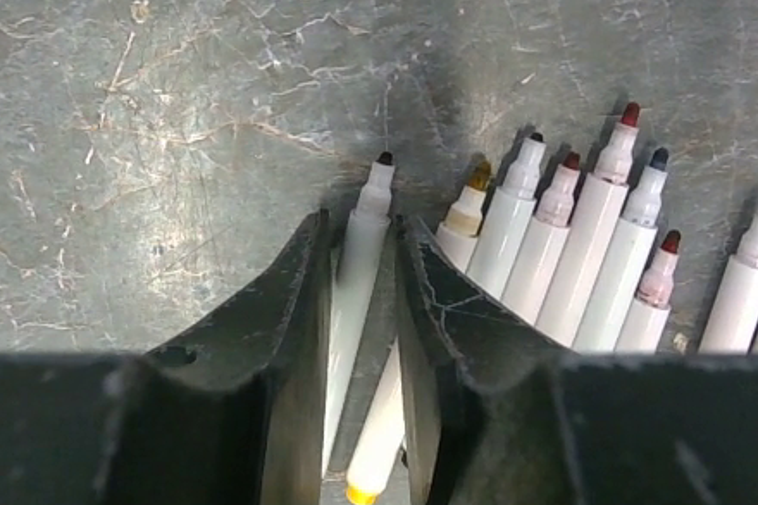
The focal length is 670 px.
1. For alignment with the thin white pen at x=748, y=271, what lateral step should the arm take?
0.084 metres right
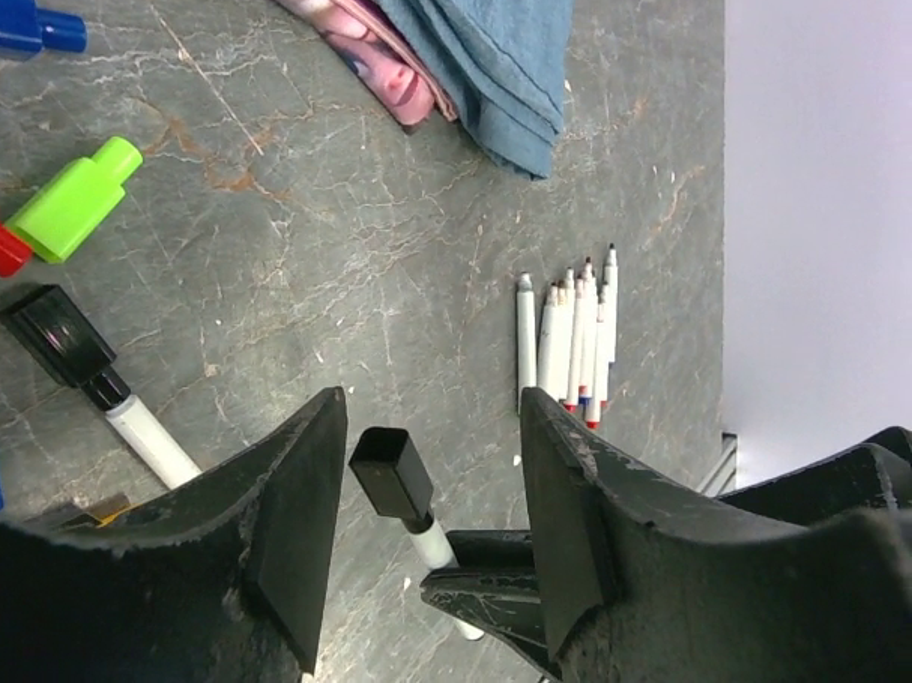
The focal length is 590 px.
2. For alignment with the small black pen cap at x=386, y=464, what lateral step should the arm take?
0.010 metres left
